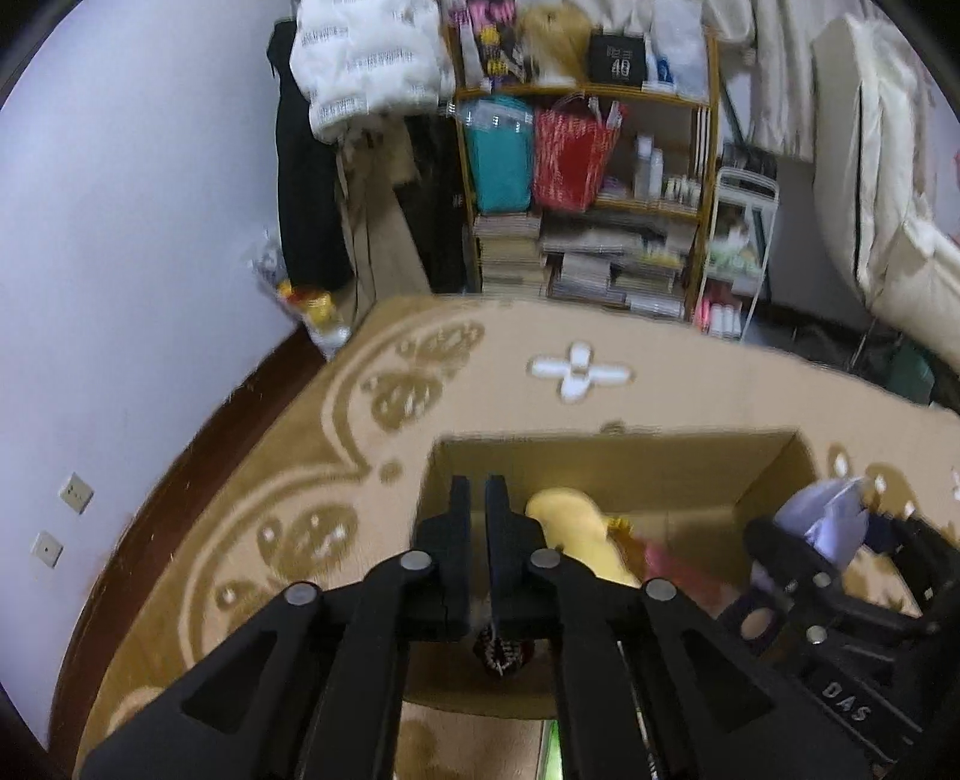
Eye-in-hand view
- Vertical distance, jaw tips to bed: 0.16 metres
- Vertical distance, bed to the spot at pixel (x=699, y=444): 0.10 metres
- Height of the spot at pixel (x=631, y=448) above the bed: 0.10 metres
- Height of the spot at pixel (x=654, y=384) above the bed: 0.00 metres
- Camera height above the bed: 0.28 metres
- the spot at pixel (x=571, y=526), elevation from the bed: 0.06 metres
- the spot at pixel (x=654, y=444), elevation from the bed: 0.11 metres
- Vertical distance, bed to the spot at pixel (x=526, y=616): 0.20 metres
